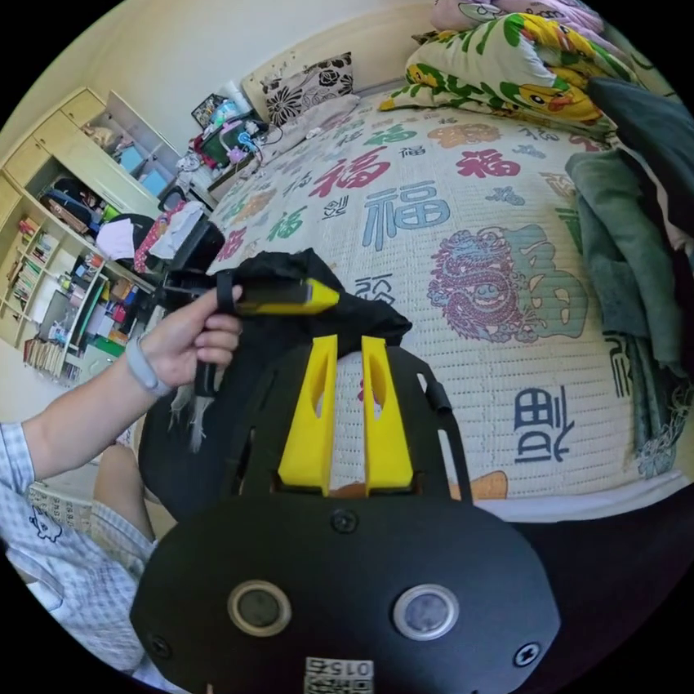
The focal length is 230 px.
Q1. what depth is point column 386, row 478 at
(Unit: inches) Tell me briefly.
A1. Measured from the camera, point column 386, row 478 is 2.3 inches away.

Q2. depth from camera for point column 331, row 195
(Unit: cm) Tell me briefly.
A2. From the viewpoint of this photo, point column 331, row 195 is 48.3 centimeters away.

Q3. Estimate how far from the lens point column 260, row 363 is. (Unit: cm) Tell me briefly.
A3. From the lens, point column 260, row 363 is about 34.9 centimeters away.

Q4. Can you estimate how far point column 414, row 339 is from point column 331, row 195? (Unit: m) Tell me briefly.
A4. From point column 331, row 195 to point column 414, row 339 it is 0.434 meters.

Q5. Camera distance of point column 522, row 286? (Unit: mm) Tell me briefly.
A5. Point column 522, row 286 has a depth from the camera of 224 millimeters.

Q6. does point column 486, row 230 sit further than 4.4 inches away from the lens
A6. Yes.

